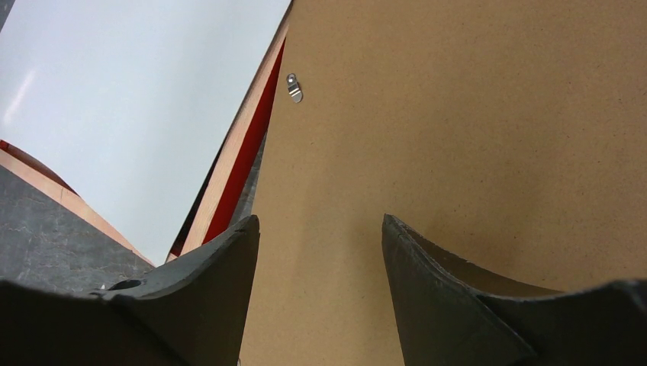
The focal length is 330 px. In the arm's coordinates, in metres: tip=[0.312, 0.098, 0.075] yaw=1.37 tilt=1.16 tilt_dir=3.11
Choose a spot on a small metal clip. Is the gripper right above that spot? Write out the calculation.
Small metal clip: pixel (293, 84)
Where the gripper would land: (351, 231)
Offset right in the image ≈ -0.036 m
Offset up in the image ≈ 0.101 m
Image right, in the arm's axes = (cos(yaw), sin(yaw)) = (cos(1.37), sin(1.37)) = (0.199, 0.980)
Image up, in the arm's axes = (-sin(yaw), cos(yaw)) = (-0.980, 0.199)
Move = offset right × image right + offset up × image up = -0.036 × (0.199, 0.980) + 0.101 × (-0.980, 0.199) = (-0.106, -0.015) m
Goal = tip + move = (0.312, 0.098) + (-0.106, -0.015) = (0.206, 0.083) m
Length of the move = √((-0.106)² + (-0.015)²) = 0.107 m
Lined up (within 0.02 m)? 0.107 ≥ 0.02, so no
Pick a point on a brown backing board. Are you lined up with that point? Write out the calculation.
Brown backing board: pixel (464, 127)
Where the gripper would land: (351, 231)
Offset right in the image ≈ 0.067 m
Offset up in the image ≈ 0.051 m
Image right, in the arm's axes = (cos(yaw), sin(yaw)) = (cos(1.37), sin(1.37)) = (0.199, 0.980)
Image up, in the arm's axes = (-sin(yaw), cos(yaw)) = (-0.980, 0.199)
Move = offset right × image right + offset up × image up = 0.067 × (0.199, 0.980) + 0.051 × (-0.980, 0.199) = (-0.037, 0.076) m
Goal = tip + move = (0.312, 0.098) + (-0.037, 0.076) = (0.275, 0.174) m
Length of the move = √((-0.037)² + 0.076²) = 0.085 m
Lined up (within 0.02 m)? 0.085 ≥ 0.02, so no
